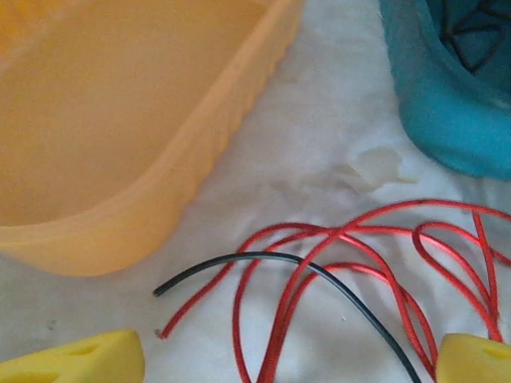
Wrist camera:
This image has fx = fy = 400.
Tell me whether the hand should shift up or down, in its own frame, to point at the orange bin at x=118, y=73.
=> Up
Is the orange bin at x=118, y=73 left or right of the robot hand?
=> Left
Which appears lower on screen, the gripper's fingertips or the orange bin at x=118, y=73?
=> The gripper's fingertips
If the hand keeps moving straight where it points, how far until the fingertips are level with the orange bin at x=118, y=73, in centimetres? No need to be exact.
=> About 16 cm
